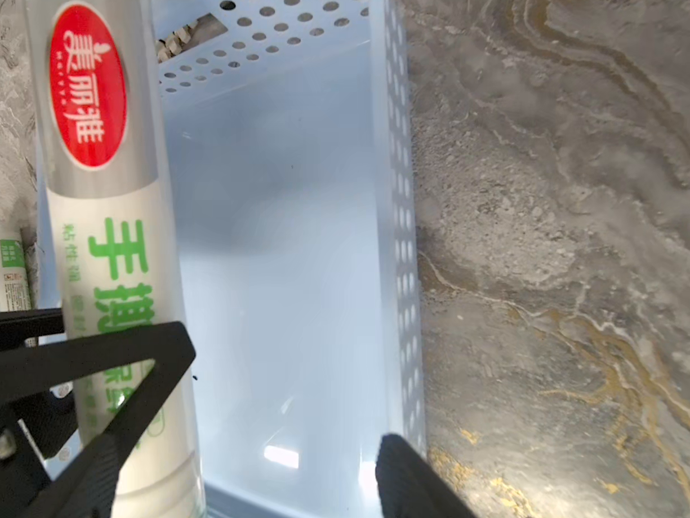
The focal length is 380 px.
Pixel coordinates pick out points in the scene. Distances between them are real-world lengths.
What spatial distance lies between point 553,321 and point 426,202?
77mm

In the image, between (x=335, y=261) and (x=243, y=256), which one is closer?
(x=335, y=261)

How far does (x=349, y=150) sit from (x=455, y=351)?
12.0cm

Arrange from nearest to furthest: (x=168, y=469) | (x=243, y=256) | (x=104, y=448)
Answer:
(x=104, y=448), (x=168, y=469), (x=243, y=256)

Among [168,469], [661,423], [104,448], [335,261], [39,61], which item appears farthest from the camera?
[335,261]

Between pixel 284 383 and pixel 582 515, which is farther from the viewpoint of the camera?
pixel 284 383

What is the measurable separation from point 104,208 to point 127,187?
0.034 feet

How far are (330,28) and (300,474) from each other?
10.03 inches

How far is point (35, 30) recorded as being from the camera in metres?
0.102

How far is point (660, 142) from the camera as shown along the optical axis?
0.631 ft

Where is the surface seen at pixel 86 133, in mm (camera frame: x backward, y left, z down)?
(-108, 85, -39)

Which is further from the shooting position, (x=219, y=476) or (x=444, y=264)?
(x=219, y=476)

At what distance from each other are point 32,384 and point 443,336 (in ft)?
0.621

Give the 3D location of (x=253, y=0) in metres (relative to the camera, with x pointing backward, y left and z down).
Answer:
(-0.181, 0.046, -0.121)

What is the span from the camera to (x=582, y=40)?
20.0 centimetres

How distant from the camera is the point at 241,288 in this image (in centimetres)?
26.4

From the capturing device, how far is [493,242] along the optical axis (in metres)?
0.213

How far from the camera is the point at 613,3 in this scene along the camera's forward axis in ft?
0.645

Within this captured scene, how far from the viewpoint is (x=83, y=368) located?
0.334 feet

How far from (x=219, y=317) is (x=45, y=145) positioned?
0.181 m

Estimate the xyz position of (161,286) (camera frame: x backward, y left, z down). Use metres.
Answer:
(-0.128, 0.067, 0.009)

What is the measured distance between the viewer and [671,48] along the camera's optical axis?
191 mm

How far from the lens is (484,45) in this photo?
21.2 cm
